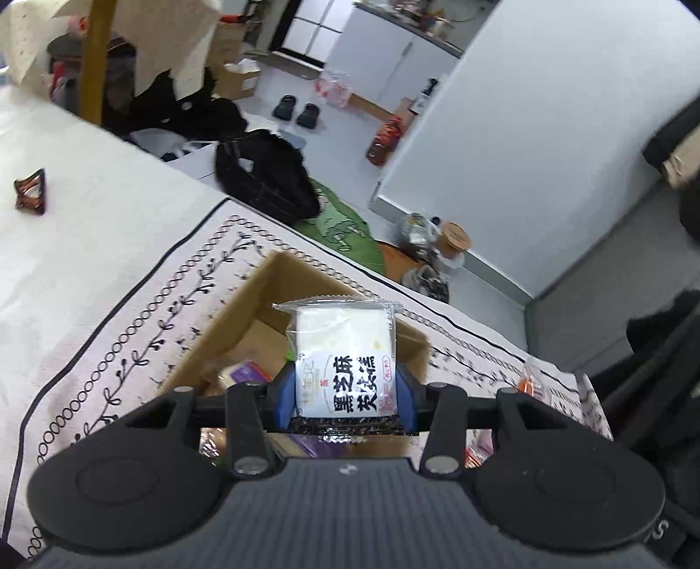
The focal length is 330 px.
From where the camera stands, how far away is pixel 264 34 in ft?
7.068

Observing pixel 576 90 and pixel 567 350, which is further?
pixel 567 350

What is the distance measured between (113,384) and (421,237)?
1.118 metres

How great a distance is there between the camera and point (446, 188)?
4.056 ft

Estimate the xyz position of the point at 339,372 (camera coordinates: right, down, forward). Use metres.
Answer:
(-0.003, 0.033, 0.131)

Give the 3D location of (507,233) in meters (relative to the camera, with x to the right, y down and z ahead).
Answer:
(0.694, -0.252, 1.265)

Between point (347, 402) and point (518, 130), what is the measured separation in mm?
1236

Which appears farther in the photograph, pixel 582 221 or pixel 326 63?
pixel 326 63

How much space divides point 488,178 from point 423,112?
1.221 feet

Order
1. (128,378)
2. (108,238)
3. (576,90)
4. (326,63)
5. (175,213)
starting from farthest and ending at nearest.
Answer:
(326,63) → (576,90) → (175,213) → (108,238) → (128,378)

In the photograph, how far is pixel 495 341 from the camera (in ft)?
1.451

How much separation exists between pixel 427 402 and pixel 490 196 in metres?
1.292

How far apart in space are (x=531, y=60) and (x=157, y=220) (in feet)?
3.965

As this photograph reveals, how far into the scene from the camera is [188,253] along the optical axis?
1.070ft

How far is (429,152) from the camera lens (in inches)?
45.68

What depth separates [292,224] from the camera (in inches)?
42.83

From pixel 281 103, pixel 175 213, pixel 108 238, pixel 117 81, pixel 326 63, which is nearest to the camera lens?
pixel 108 238

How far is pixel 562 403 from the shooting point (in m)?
0.411

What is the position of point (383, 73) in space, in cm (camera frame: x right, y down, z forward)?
(26.3, -153.4, 191.1)

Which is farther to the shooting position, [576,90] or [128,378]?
[576,90]

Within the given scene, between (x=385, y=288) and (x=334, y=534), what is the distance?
1.249 ft

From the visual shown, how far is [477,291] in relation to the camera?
1354 mm

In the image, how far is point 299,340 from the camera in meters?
0.136
